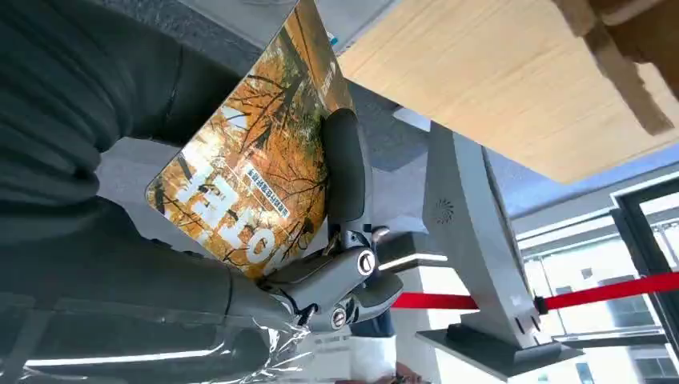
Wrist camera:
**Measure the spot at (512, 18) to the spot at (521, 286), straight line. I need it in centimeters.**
About 114.0cm apart.

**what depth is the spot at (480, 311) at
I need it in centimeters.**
105.9cm from the camera.

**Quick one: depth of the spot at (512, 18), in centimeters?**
The spot at (512, 18) sits about 21.8cm away.

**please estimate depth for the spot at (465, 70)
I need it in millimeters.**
Approximately 255mm.

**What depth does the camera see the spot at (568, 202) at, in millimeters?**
Maybe 2754mm.

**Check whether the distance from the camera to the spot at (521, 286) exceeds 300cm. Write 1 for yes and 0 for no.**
0

